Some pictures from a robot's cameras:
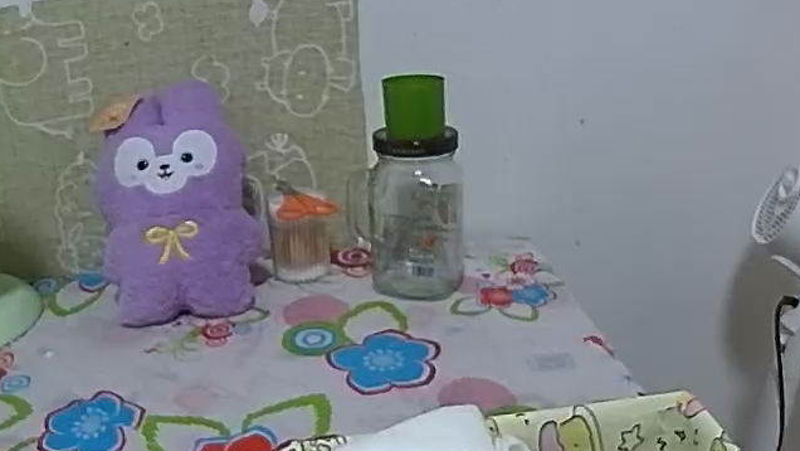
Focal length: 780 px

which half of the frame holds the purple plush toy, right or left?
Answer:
Left.
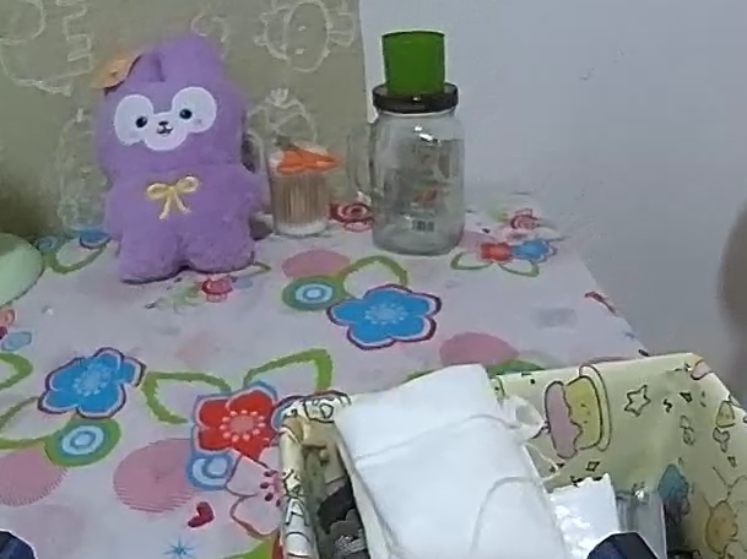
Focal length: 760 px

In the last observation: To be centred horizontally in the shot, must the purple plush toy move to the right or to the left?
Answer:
Right.
